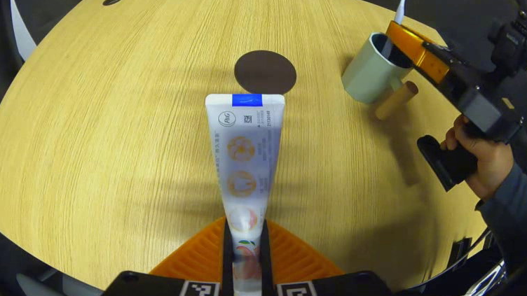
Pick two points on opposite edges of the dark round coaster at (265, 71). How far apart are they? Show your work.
Physical span: about 9.5 cm
Opposite edges: (234, 72), (296, 72)
Span in pixels = 296 - 234 = 62 px
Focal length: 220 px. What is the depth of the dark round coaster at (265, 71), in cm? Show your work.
Depth = focal length * physical span / span in pixels = 220 * 9.5 / 62 = 33.7 cm
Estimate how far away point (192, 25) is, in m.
0.379
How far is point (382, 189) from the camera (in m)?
0.251
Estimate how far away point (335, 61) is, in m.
0.353
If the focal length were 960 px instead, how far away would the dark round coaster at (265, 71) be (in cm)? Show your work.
Depth = focal length * physical span / span in pixels = 960 * 9.5 / 62 = 147.1 cm
